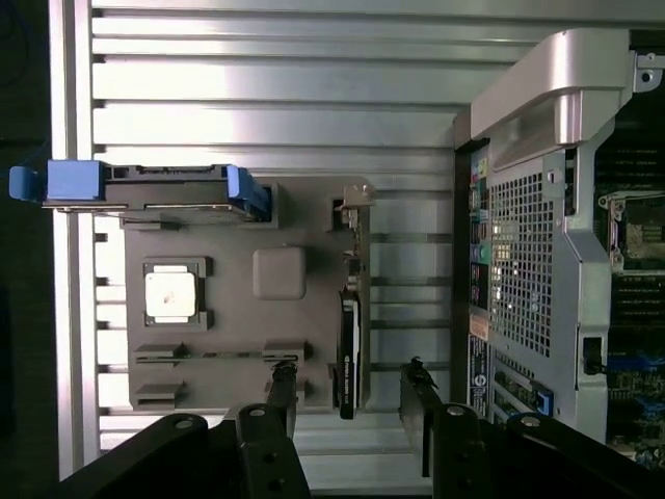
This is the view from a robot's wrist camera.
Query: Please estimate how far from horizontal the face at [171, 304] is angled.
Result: around 1°
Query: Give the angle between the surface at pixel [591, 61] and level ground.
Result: around 4°
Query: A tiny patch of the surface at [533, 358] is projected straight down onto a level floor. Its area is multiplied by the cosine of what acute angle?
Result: around 90°
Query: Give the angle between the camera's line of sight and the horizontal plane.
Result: around 88°
